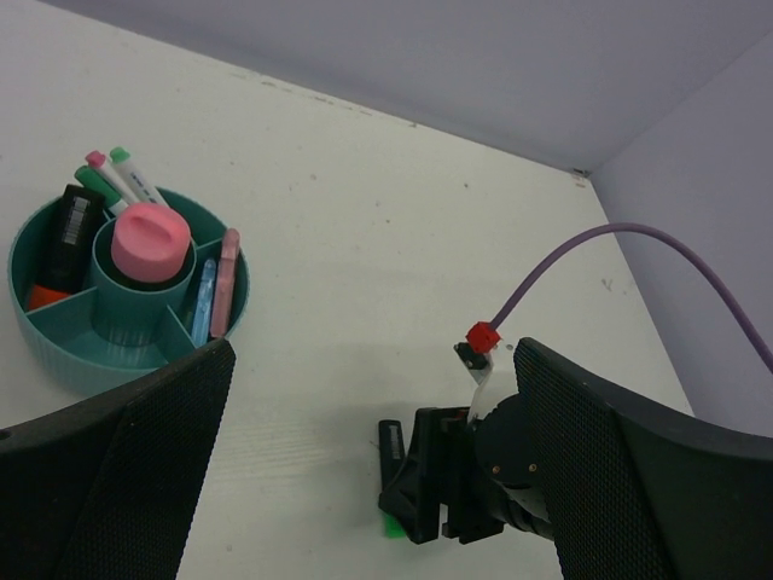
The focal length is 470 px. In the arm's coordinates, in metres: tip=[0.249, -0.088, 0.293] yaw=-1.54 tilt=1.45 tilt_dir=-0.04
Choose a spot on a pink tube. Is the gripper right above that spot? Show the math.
Pink tube: pixel (152, 242)
Spot straight below the gripper: (197, 508)
Offset right in the image: about -0.078 m
Offset up in the image: about 0.115 m
Image right, in the arm's axes = (cos(yaw), sin(yaw)) = (cos(-1.54), sin(-1.54)) = (0.031, -1.000)
Image up, in the arm's axes = (-sin(yaw), cos(yaw)) = (1.000, 0.031)
Move = offset right * image right + offset up * image up = -0.078 * (0.031, -1.000) + 0.115 * (1.000, 0.031) = (0.113, 0.082) m
New position = tip + move = (0.249, -0.088) + (0.113, 0.082) = (0.362, -0.006) m
Distance to move = sqrt(0.113^2 + 0.082^2) = 0.140 m
Lined up (within 0.02 m)? 0.140 >= 0.02, so no
